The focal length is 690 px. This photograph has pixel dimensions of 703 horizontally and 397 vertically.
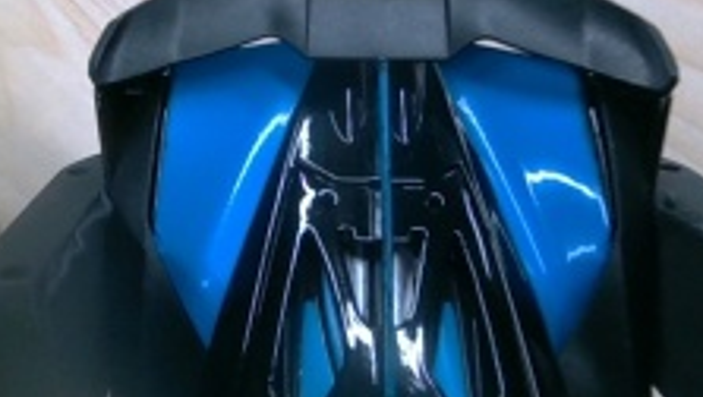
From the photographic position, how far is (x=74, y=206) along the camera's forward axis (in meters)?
0.08

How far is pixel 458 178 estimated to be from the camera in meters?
0.07

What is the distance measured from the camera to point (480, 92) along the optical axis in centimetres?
7.4

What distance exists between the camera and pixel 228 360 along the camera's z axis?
0.07 meters

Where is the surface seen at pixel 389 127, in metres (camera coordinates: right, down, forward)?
(0.004, -0.008, 0.074)

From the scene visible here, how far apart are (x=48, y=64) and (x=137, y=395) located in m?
0.12

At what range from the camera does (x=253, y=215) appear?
0.238 ft

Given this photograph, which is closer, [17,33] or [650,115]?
[650,115]

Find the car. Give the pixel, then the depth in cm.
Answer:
(376, 200), 7.3 cm

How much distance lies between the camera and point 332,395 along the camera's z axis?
0.234 ft

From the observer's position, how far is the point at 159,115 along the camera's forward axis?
7.4cm

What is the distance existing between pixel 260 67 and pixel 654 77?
4.2 centimetres

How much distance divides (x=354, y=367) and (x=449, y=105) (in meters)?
0.03

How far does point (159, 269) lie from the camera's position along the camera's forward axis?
0.239 feet

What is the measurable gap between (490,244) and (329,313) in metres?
0.02

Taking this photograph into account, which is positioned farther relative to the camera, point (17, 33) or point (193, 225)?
point (17, 33)

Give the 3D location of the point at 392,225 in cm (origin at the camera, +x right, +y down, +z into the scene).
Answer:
(0.4, 0.3, 7.3)
